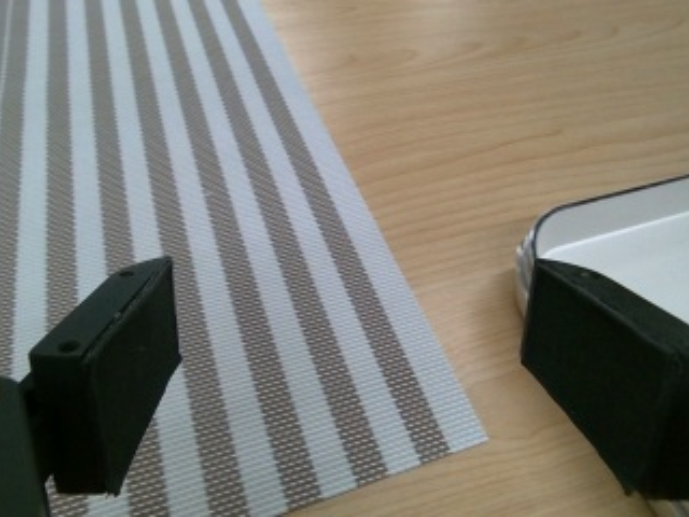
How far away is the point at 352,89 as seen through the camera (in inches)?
10.86

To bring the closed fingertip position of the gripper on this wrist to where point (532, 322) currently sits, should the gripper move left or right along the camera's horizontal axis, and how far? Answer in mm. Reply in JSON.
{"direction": "right", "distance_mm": 37}

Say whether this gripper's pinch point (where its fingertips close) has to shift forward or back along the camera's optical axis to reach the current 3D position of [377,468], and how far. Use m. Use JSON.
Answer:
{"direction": "forward", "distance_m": 0.038}

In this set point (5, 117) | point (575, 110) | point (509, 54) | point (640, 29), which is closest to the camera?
point (5, 117)

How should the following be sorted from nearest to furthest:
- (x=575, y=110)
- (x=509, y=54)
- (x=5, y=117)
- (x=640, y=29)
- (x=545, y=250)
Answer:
(x=545, y=250)
(x=5, y=117)
(x=575, y=110)
(x=509, y=54)
(x=640, y=29)

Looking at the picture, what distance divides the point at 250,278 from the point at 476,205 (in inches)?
4.55

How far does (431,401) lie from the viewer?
16.8 cm

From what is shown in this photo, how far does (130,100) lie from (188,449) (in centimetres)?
19.0

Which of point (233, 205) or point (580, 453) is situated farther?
point (233, 205)

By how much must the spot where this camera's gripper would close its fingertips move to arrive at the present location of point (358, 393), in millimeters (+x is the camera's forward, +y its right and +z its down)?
(52, 4, 40)

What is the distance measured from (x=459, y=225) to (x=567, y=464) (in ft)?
0.348

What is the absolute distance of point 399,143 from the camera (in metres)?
0.252

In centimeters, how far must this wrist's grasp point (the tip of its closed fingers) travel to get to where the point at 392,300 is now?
8.0

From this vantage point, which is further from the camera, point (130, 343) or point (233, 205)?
point (233, 205)

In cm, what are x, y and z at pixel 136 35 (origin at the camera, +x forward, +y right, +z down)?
(28.4, -13.1, -14.0)

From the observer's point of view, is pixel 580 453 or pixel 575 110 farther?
pixel 575 110

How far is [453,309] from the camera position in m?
0.194

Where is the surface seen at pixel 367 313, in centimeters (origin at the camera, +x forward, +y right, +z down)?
(18.6, 0.9, 2.2)

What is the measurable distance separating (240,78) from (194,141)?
0.060 meters

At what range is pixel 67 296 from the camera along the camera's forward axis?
17.2 cm

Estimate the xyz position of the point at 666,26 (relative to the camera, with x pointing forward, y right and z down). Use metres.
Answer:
(0.374, 0.245, -0.177)

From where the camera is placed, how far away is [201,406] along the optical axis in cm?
15.5

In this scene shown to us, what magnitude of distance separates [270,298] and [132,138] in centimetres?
11.7

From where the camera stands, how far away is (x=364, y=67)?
29.1 cm

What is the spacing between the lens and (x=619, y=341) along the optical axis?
0.076 m

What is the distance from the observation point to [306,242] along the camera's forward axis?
0.666ft

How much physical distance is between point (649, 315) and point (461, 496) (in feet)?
0.329
